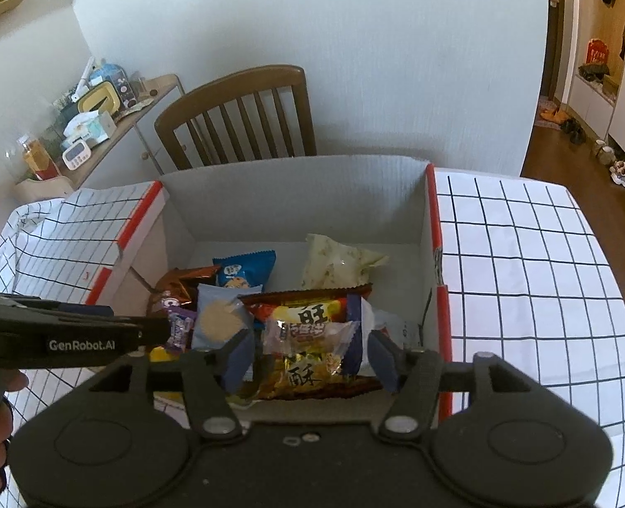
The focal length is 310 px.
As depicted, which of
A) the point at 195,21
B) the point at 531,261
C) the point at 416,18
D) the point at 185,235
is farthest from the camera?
the point at 195,21

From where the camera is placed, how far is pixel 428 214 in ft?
0.747

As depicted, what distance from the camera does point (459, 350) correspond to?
9.52 inches

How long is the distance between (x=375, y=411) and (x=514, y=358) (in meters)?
0.136

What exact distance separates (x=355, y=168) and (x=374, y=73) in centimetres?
80.7

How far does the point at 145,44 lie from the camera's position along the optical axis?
0.807 m

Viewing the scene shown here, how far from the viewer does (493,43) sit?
0.672 metres

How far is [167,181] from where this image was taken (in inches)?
11.97

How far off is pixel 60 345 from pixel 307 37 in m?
1.007

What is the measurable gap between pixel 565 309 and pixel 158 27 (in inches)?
50.37

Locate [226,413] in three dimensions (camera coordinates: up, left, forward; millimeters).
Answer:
(-35, 19, 59)

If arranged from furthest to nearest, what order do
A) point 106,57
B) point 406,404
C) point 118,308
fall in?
point 106,57 > point 118,308 > point 406,404

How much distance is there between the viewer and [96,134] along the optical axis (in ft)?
2.164

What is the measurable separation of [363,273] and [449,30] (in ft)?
2.917

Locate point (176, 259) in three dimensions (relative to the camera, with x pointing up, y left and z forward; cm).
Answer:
(-0.5, 15.9, 33.5)

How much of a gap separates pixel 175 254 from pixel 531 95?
1162 millimetres

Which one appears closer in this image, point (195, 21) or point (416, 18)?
point (416, 18)

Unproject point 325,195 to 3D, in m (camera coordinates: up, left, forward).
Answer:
(0.056, -0.012, 0.291)

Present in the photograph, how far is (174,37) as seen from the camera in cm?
79.8

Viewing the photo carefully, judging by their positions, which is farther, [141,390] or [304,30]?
[304,30]

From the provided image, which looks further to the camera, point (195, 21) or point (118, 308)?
point (195, 21)

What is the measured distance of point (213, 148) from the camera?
908 millimetres

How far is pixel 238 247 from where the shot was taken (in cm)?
35.8
